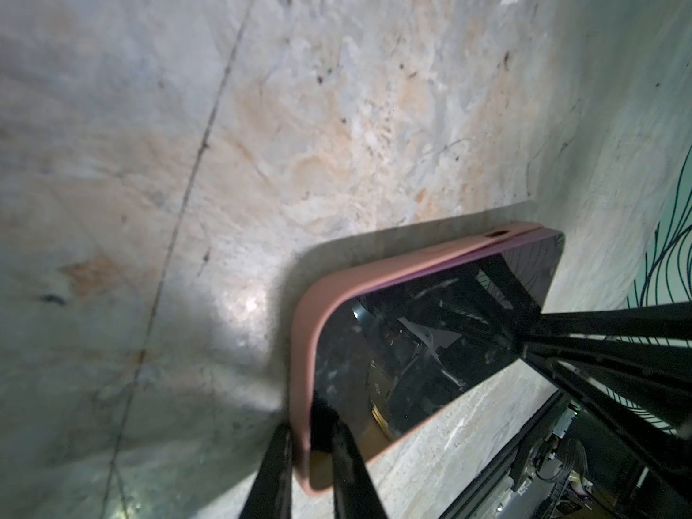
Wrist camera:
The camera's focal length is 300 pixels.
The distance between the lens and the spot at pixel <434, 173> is 4 in.
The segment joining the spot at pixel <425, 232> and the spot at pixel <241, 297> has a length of 3 in.
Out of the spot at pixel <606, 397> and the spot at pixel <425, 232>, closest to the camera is the spot at pixel <425, 232>.
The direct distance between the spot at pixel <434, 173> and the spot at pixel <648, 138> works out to 12 in.
